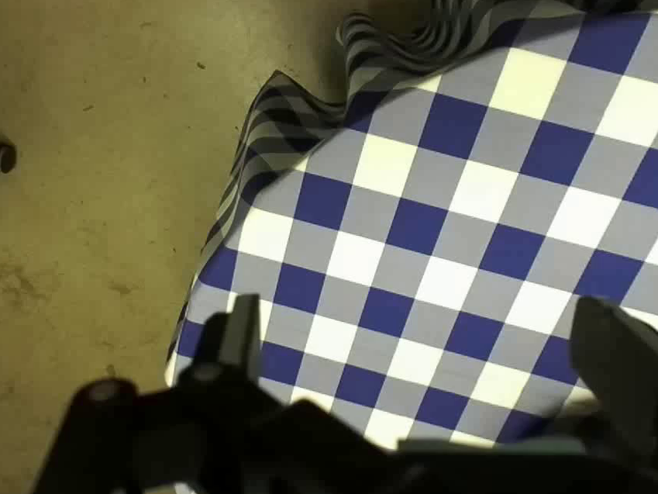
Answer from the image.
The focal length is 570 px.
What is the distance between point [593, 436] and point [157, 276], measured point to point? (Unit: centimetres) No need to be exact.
120 cm
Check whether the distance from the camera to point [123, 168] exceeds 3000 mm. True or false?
false
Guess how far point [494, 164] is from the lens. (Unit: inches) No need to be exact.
18 in
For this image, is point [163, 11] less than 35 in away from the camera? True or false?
false
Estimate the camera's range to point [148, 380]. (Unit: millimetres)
1625 mm
